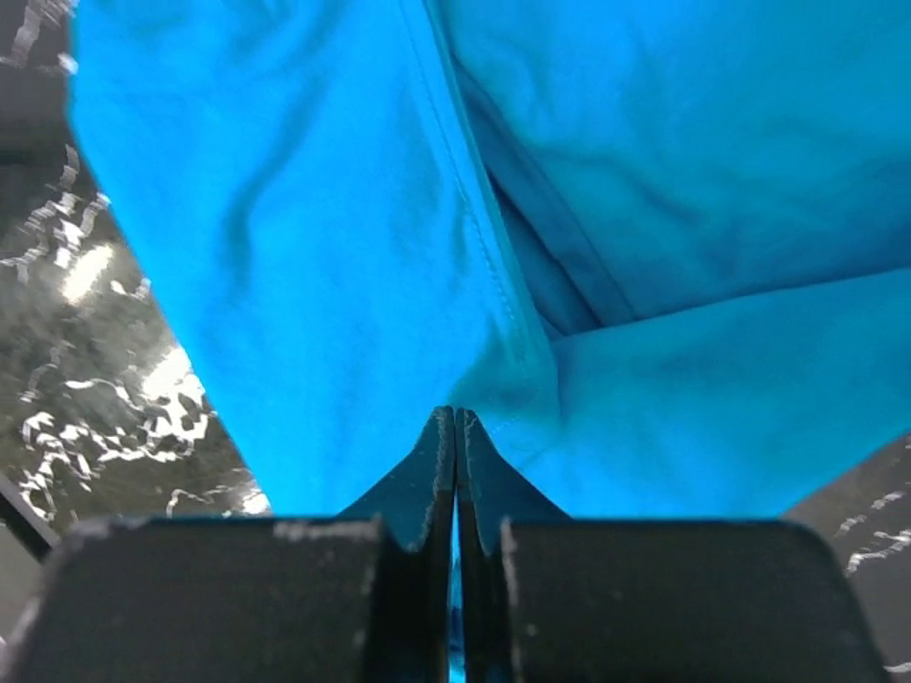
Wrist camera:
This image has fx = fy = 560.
the teal cloth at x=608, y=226 forward distance from tips along the gripper's axis: 48 millimeters
the teal cloth left-right relation to gripper: right
